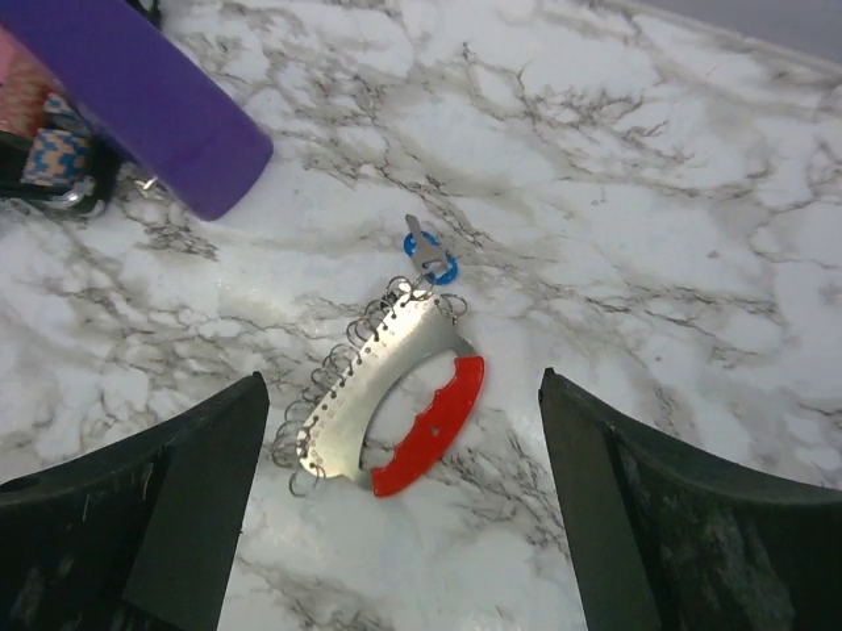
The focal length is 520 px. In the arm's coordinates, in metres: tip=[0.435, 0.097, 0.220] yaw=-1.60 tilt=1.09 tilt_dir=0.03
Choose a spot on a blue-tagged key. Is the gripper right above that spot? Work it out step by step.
Blue-tagged key: pixel (428, 257)
Spot straight below the gripper: (449, 411)
Gap right in the image ≈ -0.013 m
Gap up in the image ≈ 0.113 m
Image right, in the arm's axes = (cos(yaw), sin(yaw)) = (cos(-1.60), sin(-1.60)) = (-0.029, -1.000)
Image up, in the arm's axes = (-sin(yaw), cos(yaw)) = (1.000, -0.029)
Move = gap right × image right + gap up × image up = -0.013 × (-0.029, -1.000) + 0.113 × (1.000, -0.029) = (0.113, 0.010) m
Target = tip + move = (0.435, 0.097) + (0.113, 0.010) = (0.548, 0.107) m
Distance to move = √(0.113² + 0.010²) = 0.113 m
Lined up (within 0.02 m)? 0.113 ≥ 0.02, so no
